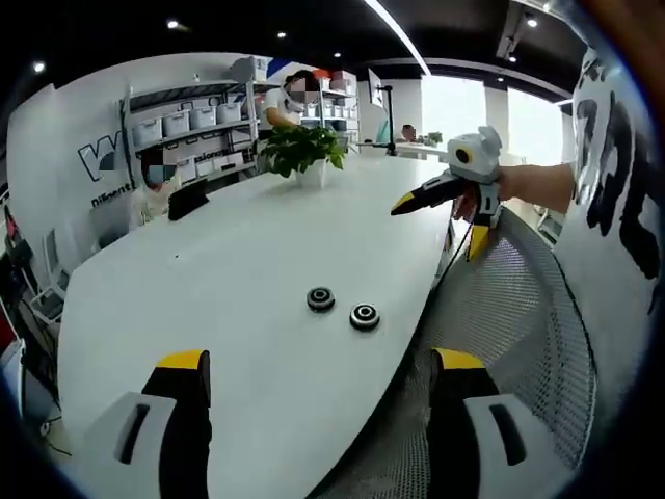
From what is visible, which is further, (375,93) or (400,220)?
(375,93)

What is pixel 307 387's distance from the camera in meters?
0.23

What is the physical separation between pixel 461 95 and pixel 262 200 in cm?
538.2

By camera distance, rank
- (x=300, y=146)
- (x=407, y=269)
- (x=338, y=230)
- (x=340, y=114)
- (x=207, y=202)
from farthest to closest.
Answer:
(x=340, y=114) > (x=207, y=202) > (x=300, y=146) > (x=338, y=230) > (x=407, y=269)

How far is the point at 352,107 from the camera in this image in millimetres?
3914

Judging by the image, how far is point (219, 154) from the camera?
2.55 m

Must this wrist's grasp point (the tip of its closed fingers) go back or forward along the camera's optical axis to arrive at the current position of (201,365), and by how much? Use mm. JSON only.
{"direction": "back", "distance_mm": 38}

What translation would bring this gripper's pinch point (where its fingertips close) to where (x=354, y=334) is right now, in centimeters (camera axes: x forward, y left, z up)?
(17.8, -3.2, -5.5)

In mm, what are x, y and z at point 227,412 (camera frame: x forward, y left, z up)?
(192, 124, -191)

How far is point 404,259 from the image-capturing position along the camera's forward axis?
0.44 meters

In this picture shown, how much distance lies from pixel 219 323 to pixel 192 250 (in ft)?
1.08

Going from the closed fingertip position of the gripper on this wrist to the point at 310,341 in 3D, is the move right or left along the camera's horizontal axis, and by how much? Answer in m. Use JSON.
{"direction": "left", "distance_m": 0.031}

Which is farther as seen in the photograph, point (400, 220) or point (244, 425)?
point (400, 220)

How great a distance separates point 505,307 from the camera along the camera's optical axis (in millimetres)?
172

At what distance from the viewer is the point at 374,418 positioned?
197 mm

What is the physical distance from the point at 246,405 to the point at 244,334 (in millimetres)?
118

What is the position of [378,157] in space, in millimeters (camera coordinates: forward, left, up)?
(1709, -414, 815)

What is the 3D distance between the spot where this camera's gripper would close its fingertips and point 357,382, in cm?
15.3

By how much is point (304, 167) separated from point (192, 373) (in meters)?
0.89

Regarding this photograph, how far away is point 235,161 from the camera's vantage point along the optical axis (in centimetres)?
247.1

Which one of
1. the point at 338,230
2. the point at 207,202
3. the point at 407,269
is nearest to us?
the point at 407,269

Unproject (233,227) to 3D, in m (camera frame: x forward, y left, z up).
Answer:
(0.647, 0.306, 0.084)

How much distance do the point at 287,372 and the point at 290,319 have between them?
92 mm

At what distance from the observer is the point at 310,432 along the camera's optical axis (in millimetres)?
177

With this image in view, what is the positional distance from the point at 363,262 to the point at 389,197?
0.44 meters

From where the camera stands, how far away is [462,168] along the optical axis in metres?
0.26

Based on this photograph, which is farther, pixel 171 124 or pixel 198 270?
pixel 171 124
